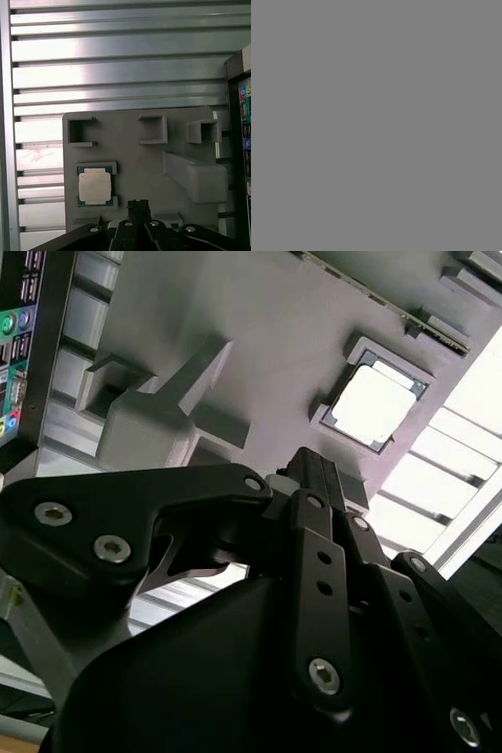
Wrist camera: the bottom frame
At what distance from the camera does the spot at column 65, row 585 appear? Answer in a sentence.
Answer:
From the viewpoint of this photo, the spot at column 65, row 585 is 7.1 centimeters away.
What's the depth to the holder at column 261, row 323? Answer in a sentence.
Answer:
The depth of the holder at column 261, row 323 is 25.5 centimeters.
How far away does the spot at column 291, row 522 sit from the point where this was shot? Answer in a sentence.
Answer:
The estimated depth of the spot at column 291, row 522 from the camera is 10.6 centimeters.
How far does the camera sit from the spot at column 462, row 466? Answer in a sentence.
Answer:
The range from the camera to the spot at column 462, row 466 is 29.8 centimeters.
10 centimeters — is the spot at column 113, row 395 closer than that to the camera? True or false?
Answer:
False.
Tell me the distance from the viewpoint to the spot at column 254, row 430. Answer in a sentence.
Answer:
Looking through the camera, the spot at column 254, row 430 is about 29.2 centimeters away.
